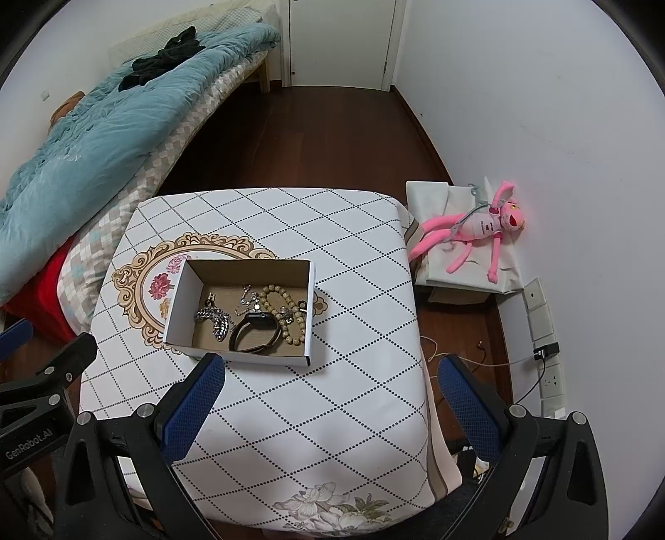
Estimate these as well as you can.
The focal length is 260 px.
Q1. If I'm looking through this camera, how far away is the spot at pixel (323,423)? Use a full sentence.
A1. The distance between the lens and the spot at pixel (323,423) is 29.2 centimeters.

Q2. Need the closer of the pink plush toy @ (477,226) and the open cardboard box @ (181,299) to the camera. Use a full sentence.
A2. In the depth comparison of the pink plush toy @ (477,226) and the open cardboard box @ (181,299), the closer one is the open cardboard box.

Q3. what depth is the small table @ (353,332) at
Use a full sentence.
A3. The camera is separated from the small table @ (353,332) by 35.2 centimeters.

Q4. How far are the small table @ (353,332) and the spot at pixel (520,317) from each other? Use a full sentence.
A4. The distance separating the small table @ (353,332) and the spot at pixel (520,317) is roughly 64.7 centimeters.

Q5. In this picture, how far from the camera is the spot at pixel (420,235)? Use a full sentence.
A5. The camera sees the spot at pixel (420,235) at a depth of 56.8 centimeters.

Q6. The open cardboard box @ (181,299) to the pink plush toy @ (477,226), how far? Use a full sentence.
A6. Taking depth into account, the open cardboard box @ (181,299) and the pink plush toy @ (477,226) are 80.5 centimeters apart.

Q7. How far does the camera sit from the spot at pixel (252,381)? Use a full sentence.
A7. From where the picture was taken, the spot at pixel (252,381) is about 31.2 centimeters away.

